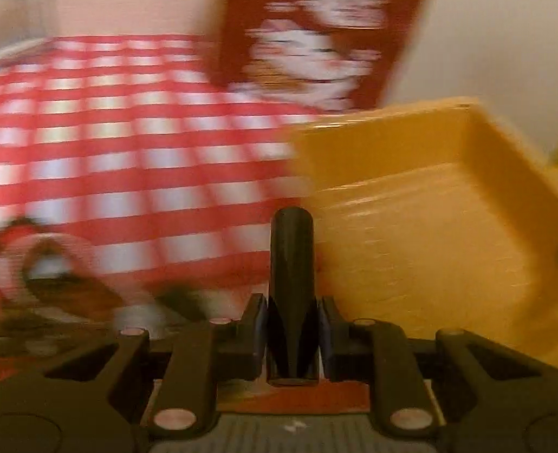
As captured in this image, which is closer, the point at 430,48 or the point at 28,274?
the point at 28,274

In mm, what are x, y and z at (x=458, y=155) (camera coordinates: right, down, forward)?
(188, -73, 390)

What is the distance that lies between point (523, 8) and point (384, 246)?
84.8 centimetres

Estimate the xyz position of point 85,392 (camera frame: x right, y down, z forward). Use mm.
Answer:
(-36, 31, 65)

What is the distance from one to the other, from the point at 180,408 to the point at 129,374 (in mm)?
20

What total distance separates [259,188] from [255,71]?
0.181m

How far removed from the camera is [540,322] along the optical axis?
265mm

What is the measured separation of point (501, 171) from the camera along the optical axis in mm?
335

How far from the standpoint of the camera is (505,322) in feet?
0.907

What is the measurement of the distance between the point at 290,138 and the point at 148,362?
27.3 cm

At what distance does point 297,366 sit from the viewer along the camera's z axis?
0.124m

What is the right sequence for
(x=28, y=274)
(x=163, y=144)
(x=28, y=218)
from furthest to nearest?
(x=163, y=144) > (x=28, y=218) > (x=28, y=274)

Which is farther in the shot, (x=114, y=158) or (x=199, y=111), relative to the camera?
(x=199, y=111)

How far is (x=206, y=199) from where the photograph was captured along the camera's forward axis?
1.136 feet

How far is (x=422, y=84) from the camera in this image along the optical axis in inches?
33.40

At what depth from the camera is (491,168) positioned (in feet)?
1.139

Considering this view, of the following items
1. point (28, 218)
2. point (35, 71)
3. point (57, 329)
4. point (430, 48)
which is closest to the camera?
point (57, 329)

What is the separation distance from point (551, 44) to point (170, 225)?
1.136m

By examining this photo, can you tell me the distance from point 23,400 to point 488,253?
1.154 feet

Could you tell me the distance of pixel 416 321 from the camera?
284mm

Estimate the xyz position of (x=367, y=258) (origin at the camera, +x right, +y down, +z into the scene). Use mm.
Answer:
(73, 27, 328)

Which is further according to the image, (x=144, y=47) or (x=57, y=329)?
(x=144, y=47)

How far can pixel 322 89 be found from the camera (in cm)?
48.0
